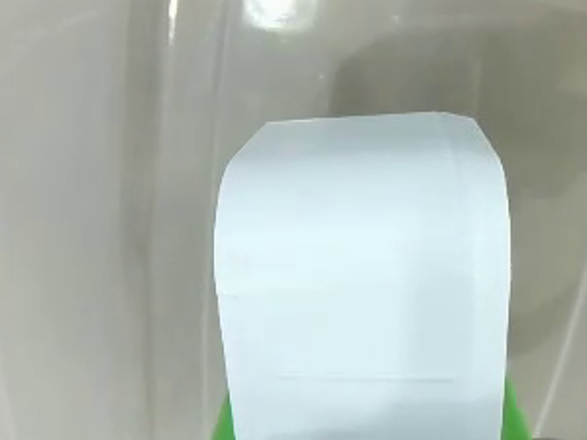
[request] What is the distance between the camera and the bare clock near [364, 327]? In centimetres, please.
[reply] Roughly 10.5 cm from the viewpoint.
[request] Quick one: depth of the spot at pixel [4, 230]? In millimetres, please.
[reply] Somewhere near 245 mm.
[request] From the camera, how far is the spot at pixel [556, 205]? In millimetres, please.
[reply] Depth: 197 mm.
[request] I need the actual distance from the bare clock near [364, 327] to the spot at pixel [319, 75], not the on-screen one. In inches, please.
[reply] It comes to 4.3 in.
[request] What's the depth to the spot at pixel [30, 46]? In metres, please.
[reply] Its depth is about 0.214 m.
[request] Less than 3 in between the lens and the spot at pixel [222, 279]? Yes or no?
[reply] No
